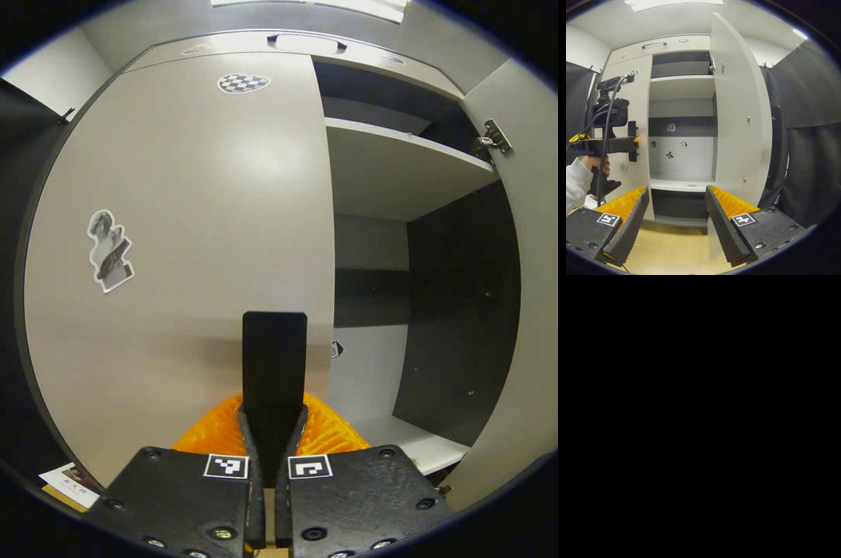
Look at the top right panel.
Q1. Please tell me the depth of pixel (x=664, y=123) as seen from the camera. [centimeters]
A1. Around 63.9 centimeters

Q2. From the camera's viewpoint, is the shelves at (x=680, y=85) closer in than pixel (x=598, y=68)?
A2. Yes

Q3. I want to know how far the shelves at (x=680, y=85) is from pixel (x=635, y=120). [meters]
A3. Around 0.234 meters

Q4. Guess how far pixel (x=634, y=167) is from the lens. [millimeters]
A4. Around 380 millimeters

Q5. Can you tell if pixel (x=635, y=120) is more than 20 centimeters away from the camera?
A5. Yes

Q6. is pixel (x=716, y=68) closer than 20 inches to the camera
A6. Yes

